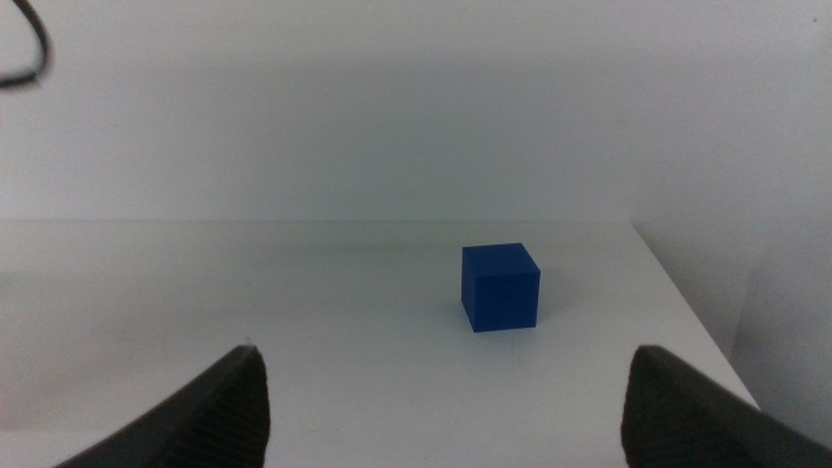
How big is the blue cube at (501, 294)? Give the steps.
Real size ≈ 6.8 cm
Opposite edges: (498, 244), (504, 329)
Size in the image = sqrt((504 - 498)^2 + (329 - 244)^2) = 85 px
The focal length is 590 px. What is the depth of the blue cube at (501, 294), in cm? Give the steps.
Distance = focal length * real size / size in the image = 590 * 6.8 / 85 = 47.2 cm
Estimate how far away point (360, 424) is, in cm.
37.1
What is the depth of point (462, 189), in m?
0.634
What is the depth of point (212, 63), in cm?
58.4
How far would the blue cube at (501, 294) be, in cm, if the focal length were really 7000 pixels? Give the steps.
Distance = focal length * real size / size in the image = 7000 * 6.8 / 85 = 560.0 cm
